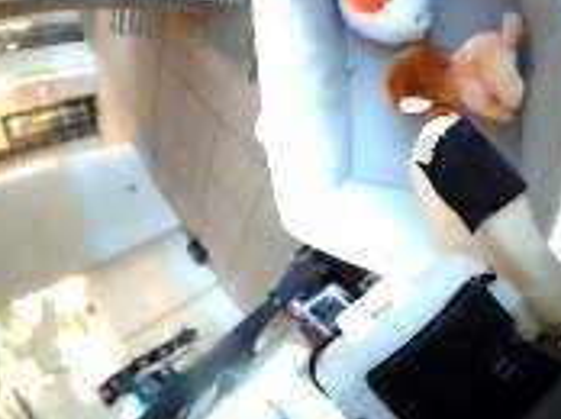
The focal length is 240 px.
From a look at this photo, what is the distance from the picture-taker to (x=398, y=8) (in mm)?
164

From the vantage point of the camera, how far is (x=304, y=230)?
26.0 centimetres

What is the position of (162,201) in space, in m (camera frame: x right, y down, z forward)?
(-1.736, -0.051, 3.507)

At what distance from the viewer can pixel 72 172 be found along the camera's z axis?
325.5cm

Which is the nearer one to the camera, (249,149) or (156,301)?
(249,149)

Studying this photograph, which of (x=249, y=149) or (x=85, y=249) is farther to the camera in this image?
(x=85, y=249)

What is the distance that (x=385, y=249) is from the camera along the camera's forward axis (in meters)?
0.223

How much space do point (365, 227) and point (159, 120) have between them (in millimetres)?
3054

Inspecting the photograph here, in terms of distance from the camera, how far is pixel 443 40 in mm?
190

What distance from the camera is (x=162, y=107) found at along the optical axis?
8.102 feet

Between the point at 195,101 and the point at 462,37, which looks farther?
the point at 195,101

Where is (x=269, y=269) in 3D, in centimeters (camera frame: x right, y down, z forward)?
(-9.7, 52.3, 219.4)

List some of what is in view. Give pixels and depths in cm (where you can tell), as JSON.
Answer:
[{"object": "pale open container", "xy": [301, 62], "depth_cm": 21.8}, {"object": "white building", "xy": [33, 46]}]

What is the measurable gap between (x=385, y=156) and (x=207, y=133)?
6.385 feet

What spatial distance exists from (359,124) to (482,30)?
0.623 ft

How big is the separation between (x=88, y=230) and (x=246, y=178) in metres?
2.639

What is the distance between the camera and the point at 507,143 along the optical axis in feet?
0.644

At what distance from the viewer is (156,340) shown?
2574mm
